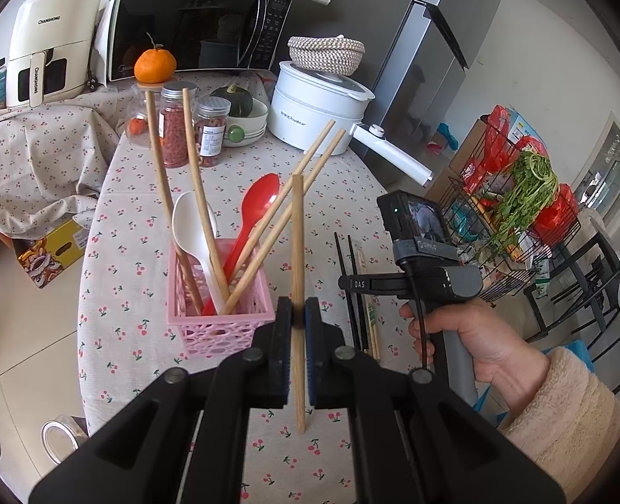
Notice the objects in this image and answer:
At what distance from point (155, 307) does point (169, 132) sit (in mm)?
270

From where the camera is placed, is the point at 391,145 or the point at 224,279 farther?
the point at 391,145

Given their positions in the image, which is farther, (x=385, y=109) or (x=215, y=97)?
(x=385, y=109)

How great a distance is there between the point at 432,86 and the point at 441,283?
889 mm

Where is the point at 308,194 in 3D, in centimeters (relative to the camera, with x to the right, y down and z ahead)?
(-0.2, -10.5, 45.1)

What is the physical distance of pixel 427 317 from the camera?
20.0cm

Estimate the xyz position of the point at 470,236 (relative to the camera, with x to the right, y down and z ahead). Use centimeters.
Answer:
(38.8, -3.3, 51.4)

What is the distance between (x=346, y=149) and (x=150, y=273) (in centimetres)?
56.5

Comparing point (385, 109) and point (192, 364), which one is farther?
point (385, 109)

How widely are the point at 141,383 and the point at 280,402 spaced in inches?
8.00

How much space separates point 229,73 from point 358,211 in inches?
20.67

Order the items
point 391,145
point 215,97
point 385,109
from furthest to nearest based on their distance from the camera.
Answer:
point 385,109
point 391,145
point 215,97

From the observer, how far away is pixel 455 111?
2081 mm

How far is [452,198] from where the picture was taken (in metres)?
0.60

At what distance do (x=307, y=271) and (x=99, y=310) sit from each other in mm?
270

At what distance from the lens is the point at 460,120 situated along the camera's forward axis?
2.09 m

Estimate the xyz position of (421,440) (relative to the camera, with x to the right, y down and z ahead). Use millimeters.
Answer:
(29, 49, 46)

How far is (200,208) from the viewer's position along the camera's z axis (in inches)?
6.58

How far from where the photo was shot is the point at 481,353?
170mm

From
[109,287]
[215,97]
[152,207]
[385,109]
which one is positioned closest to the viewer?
[109,287]

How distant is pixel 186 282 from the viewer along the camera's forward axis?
187 mm

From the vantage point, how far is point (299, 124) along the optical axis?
18.96 inches

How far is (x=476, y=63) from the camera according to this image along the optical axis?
5.410 feet
